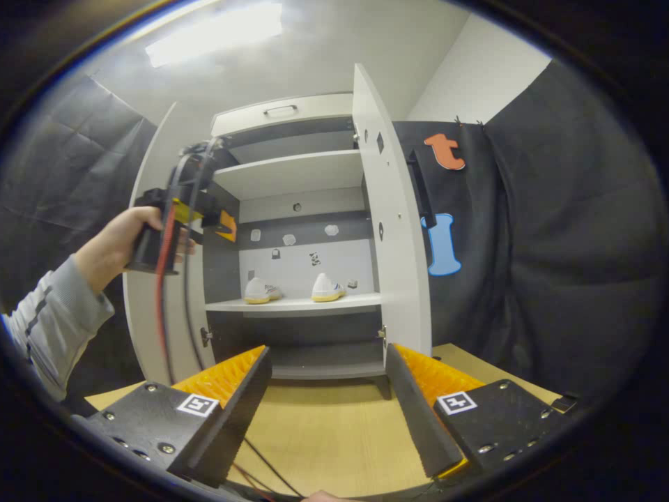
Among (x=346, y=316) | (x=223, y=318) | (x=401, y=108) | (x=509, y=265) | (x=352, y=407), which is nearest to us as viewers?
(x=352, y=407)

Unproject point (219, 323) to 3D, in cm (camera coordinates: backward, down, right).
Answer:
(-57.0, 24.5, -34.0)

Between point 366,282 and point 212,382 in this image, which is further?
point 366,282

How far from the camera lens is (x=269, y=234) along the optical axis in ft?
2.783

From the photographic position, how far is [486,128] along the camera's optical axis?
92.7cm

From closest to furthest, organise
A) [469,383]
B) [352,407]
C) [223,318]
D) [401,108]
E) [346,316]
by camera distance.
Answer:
[469,383]
[352,407]
[223,318]
[346,316]
[401,108]

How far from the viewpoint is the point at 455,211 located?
930 millimetres

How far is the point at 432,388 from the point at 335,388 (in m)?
0.613

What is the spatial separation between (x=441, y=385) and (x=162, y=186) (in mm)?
580

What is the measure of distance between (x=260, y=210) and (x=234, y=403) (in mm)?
867

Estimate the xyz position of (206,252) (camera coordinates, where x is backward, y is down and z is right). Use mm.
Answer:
(-596, 1, -385)

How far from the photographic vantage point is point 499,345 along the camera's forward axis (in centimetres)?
85.3

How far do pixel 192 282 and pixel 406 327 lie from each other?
0.496 meters

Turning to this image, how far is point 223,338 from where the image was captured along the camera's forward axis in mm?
568

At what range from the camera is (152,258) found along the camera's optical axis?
229 mm

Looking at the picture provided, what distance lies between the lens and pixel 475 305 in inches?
34.64

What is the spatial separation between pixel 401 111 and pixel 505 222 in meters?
2.017

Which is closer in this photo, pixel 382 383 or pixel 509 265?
pixel 382 383

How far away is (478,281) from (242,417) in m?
1.090

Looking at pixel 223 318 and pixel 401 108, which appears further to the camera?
pixel 401 108

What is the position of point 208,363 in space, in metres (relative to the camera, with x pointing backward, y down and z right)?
(-0.451, 0.337, -0.331)

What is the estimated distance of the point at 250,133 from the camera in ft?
2.077

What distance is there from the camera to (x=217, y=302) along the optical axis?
612 mm
